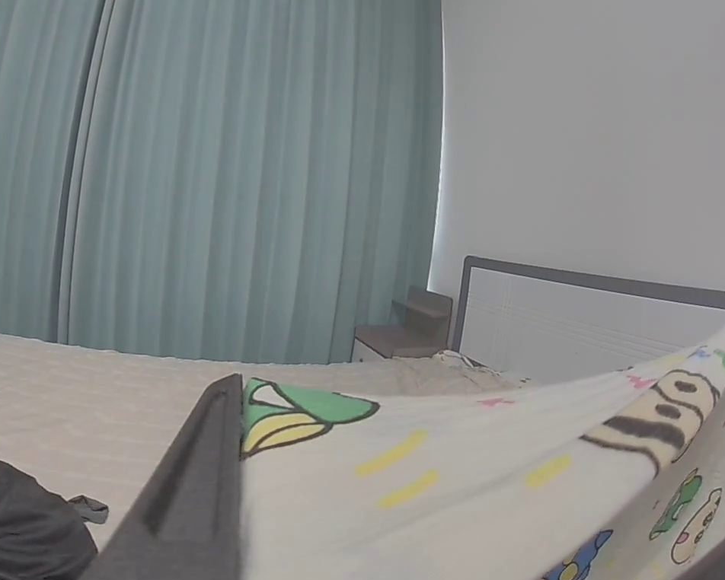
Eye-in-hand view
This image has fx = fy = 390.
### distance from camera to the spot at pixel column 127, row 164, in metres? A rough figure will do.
1.36 m

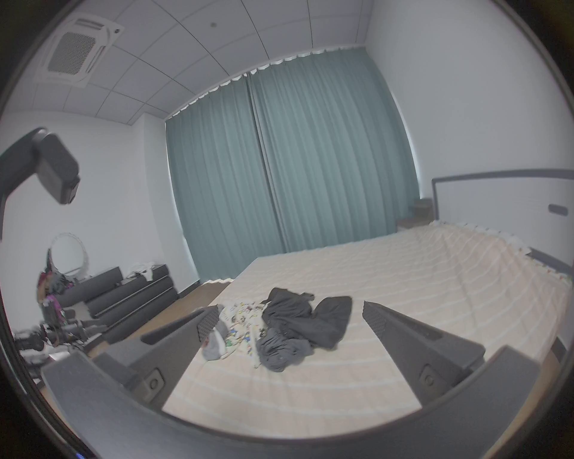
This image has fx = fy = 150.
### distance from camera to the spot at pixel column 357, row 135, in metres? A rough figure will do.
1.48 m

